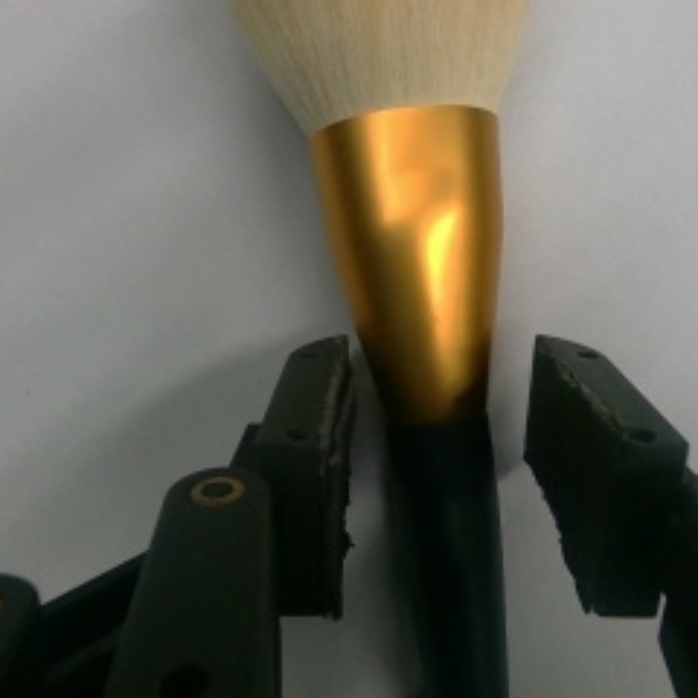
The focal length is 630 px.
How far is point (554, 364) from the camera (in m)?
0.087
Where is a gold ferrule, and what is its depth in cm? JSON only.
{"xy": [405, 161], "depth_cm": 7.8}
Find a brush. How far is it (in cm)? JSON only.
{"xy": [388, 68], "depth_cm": 7.4}
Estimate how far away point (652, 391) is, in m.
0.118
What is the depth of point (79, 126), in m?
0.113
